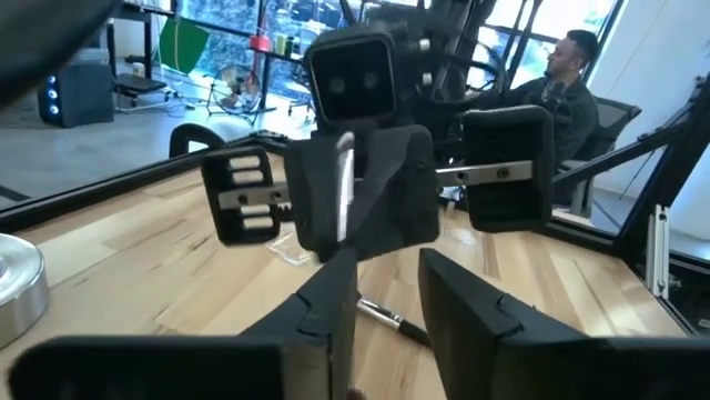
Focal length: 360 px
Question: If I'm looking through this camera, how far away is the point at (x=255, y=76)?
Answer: approximately 4316 mm

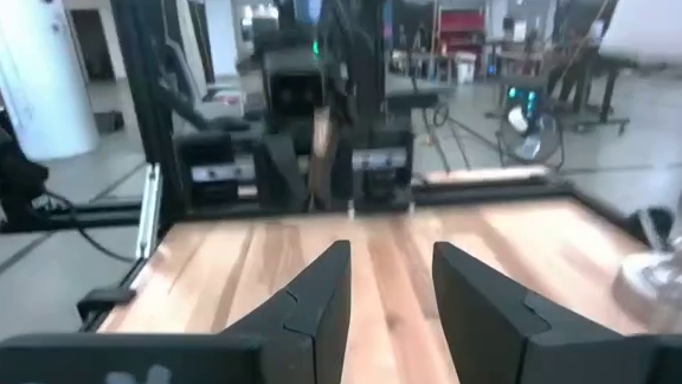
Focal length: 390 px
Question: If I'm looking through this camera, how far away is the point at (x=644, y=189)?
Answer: approximately 2692 mm

